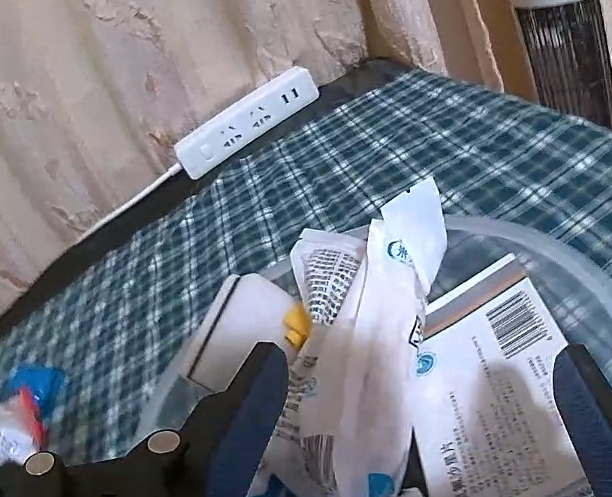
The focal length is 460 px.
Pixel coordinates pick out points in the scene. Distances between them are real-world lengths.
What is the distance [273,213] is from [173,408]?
193 mm

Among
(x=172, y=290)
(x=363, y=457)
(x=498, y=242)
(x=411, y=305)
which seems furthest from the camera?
(x=172, y=290)

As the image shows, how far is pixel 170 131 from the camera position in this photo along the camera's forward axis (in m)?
0.542

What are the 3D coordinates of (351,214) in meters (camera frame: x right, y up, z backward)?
(0.031, 0.023, -0.309)

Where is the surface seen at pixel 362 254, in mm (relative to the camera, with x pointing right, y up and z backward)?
(21, -2, -177)

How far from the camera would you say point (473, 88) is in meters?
0.367

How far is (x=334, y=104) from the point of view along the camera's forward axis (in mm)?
498

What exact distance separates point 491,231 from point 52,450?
34.1 centimetres

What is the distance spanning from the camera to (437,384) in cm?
15.5

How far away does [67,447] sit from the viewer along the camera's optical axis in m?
0.287

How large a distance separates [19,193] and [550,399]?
1.988ft

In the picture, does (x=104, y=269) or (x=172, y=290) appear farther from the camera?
(x=104, y=269)

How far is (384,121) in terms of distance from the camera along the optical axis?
40.2 centimetres

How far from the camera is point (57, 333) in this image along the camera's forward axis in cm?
43.0

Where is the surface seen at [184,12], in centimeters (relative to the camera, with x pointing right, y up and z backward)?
(-15.3, 26.2, -47.1)

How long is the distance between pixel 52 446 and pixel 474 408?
1.039 feet

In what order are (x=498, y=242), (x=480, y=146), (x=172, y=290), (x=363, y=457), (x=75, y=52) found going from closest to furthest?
(x=363, y=457) < (x=498, y=242) < (x=480, y=146) < (x=172, y=290) < (x=75, y=52)

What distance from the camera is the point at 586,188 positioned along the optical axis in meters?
0.217

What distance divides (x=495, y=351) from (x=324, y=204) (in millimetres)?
211

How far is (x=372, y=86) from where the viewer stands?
485 mm

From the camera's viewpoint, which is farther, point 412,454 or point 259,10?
point 259,10

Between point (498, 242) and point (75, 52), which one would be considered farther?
point (75, 52)
